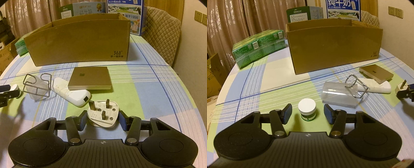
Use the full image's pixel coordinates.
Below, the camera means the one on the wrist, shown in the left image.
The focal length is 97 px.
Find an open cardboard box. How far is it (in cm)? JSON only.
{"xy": [80, 42], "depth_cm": 23.6}
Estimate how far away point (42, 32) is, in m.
0.198
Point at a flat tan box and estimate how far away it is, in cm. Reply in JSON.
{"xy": [90, 78], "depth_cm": 20.8}
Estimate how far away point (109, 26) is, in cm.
19.9
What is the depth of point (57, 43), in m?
0.234
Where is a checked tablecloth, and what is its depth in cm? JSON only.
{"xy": [148, 82], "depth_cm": 21.9}
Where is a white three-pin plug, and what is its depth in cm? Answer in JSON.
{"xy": [103, 113], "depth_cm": 11.7}
